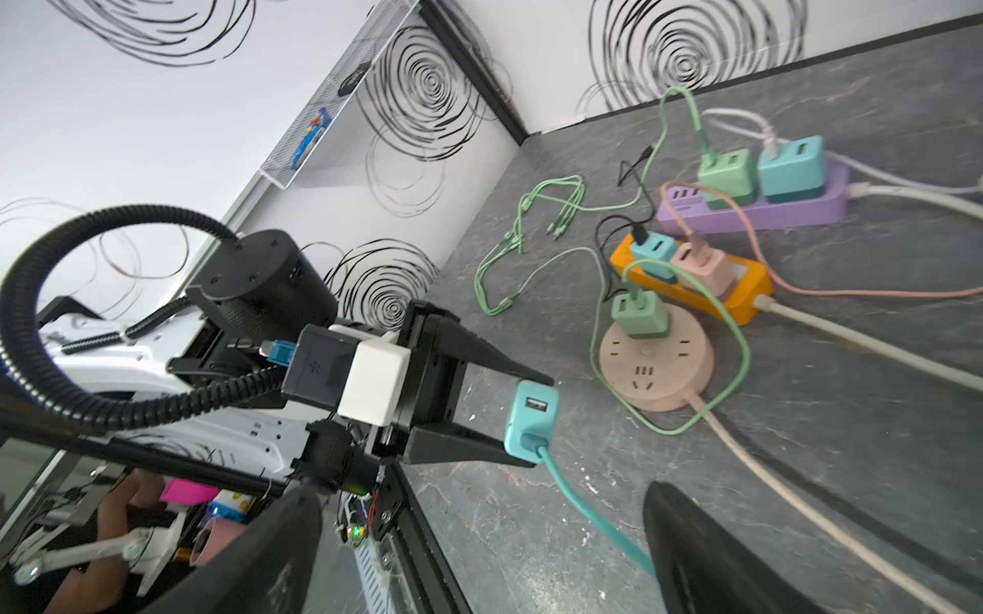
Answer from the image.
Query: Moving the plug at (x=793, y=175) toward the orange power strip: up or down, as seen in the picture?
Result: Down.
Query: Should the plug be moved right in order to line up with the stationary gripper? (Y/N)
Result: N.
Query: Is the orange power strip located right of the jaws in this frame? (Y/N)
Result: Y.
